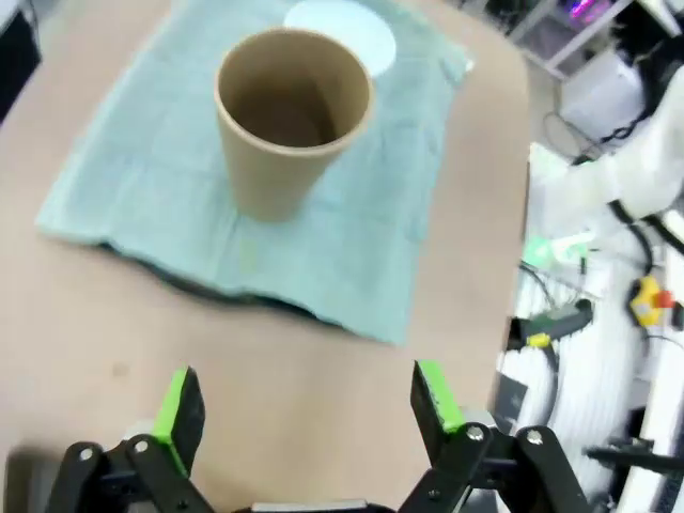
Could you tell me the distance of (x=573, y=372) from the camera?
0.58m

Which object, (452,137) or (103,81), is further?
(452,137)

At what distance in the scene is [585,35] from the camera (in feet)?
4.95

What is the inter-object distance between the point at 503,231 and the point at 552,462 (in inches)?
14.60

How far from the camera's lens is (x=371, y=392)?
0.34 meters

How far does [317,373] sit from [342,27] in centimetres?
33.5

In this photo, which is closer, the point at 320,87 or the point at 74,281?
the point at 320,87

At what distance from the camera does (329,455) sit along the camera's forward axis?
32.4 cm

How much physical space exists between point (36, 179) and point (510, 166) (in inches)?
20.79

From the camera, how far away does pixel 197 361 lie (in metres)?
0.31

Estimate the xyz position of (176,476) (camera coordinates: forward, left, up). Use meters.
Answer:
(0.081, 0.039, -0.052)

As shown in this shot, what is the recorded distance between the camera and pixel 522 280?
585mm

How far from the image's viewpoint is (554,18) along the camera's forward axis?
205.5 centimetres

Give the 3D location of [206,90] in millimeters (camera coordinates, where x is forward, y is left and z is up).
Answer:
(344, 126, 173)

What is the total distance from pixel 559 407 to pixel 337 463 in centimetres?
46.3

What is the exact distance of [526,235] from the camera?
0.59 m

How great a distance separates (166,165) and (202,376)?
0.19 m

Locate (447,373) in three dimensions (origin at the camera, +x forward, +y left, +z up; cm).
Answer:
(36.6, -11.3, -10.9)

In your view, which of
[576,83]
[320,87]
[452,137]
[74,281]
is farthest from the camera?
[576,83]

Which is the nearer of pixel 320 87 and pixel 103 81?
pixel 320 87

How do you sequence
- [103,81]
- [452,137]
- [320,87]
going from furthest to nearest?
1. [452,137]
2. [103,81]
3. [320,87]

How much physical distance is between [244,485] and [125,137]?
0.33 metres

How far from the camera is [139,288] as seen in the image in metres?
0.31
